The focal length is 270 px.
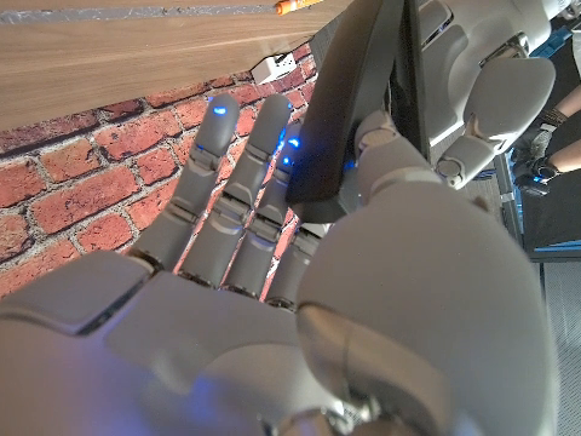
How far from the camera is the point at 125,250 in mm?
487

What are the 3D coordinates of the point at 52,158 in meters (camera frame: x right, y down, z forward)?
(-0.419, -0.098, 0.435)

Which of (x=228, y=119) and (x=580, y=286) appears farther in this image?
(x=580, y=286)

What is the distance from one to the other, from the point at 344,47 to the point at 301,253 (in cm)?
9.7

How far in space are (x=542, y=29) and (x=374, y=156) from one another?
19.7cm

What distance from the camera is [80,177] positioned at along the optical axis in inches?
17.94

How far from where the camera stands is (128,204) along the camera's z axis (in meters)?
0.506

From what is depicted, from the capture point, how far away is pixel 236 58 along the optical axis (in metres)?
0.654

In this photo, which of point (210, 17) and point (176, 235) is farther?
point (210, 17)

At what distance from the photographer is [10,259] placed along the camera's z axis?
0.372m

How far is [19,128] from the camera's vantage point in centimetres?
40.5

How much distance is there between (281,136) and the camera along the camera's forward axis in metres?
0.127

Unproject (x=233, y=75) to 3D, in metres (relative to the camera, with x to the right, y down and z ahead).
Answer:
(-0.164, -0.366, 0.751)

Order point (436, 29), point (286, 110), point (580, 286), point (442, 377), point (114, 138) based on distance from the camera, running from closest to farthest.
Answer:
point (442, 377) < point (286, 110) < point (436, 29) < point (114, 138) < point (580, 286)

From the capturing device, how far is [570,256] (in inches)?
78.18

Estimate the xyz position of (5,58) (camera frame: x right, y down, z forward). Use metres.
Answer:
(-0.314, -0.162, 0.270)

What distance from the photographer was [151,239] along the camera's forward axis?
0.093 m

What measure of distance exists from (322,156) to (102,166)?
1.730 ft

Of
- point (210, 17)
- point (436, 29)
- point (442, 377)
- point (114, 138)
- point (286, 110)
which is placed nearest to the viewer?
point (442, 377)

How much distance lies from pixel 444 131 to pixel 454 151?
2.37 inches

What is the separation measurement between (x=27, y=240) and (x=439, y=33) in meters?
0.582

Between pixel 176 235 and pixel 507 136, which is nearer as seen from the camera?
pixel 176 235
